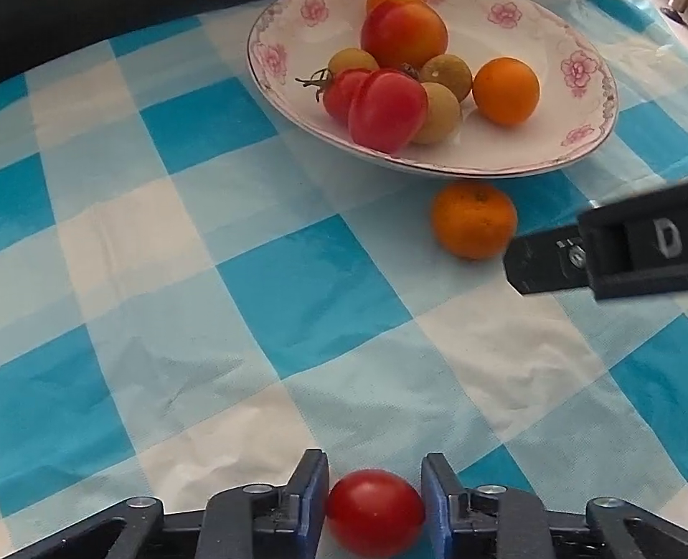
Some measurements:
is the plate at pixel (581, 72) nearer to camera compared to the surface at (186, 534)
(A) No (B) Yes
A
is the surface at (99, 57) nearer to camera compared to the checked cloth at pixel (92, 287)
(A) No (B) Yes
A
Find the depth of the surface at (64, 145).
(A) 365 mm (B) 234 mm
B
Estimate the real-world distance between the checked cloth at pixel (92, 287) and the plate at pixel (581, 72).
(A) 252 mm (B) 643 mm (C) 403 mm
A
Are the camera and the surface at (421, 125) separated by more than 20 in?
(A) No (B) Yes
A
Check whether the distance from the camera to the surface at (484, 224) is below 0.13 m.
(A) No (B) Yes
A
